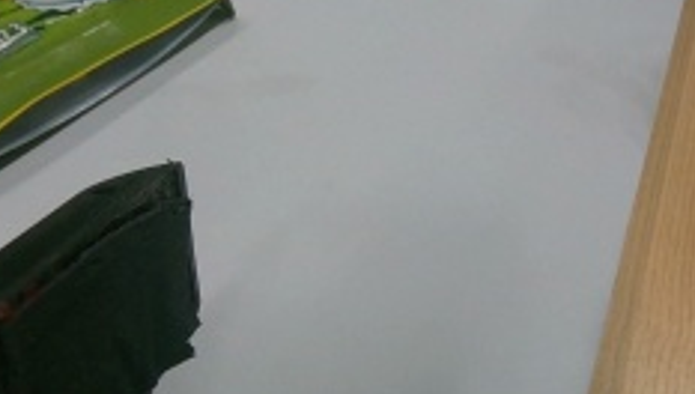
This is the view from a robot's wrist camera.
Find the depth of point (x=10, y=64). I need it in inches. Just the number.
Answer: 8.4
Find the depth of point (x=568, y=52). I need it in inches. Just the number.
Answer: 9.7
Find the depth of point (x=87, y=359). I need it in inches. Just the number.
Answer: 2.8
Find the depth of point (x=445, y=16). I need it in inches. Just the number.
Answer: 10.5
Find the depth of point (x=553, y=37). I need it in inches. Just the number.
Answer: 10.0
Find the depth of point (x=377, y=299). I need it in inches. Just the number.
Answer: 6.6
